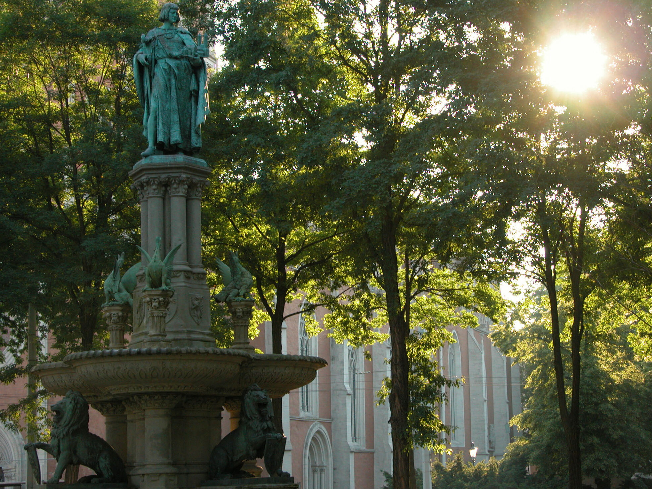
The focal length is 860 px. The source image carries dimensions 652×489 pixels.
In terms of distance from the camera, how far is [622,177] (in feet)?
52.6

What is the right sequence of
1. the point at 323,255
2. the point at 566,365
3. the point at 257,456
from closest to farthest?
the point at 257,456, the point at 323,255, the point at 566,365

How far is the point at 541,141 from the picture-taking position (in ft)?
62.8

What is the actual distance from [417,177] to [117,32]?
9.02 metres

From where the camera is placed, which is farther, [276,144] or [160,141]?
[276,144]

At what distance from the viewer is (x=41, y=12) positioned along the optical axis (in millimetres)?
22681

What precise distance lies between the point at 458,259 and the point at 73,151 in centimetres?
1017

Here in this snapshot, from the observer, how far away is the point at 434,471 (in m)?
47.5

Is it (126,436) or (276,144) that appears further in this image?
(276,144)

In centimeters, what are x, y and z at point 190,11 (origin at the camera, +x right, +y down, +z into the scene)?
(-361, -624, 2314)

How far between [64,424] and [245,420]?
2199 millimetres

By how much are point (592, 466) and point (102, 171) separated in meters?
23.9

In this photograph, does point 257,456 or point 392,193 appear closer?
point 257,456

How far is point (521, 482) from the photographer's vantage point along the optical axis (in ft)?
141

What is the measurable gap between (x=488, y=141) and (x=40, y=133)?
1253 centimetres

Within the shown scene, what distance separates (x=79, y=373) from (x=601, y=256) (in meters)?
14.4

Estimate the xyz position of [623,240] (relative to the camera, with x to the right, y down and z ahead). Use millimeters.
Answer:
(7349, -91, 21244)

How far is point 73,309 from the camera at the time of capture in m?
22.0

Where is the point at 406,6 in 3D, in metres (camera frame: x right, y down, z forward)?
(1.91, -5.65, 20.46)

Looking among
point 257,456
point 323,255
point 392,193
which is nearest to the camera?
point 257,456

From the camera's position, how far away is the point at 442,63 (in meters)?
18.8

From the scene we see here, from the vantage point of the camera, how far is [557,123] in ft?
55.4

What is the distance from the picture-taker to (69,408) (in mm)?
10576
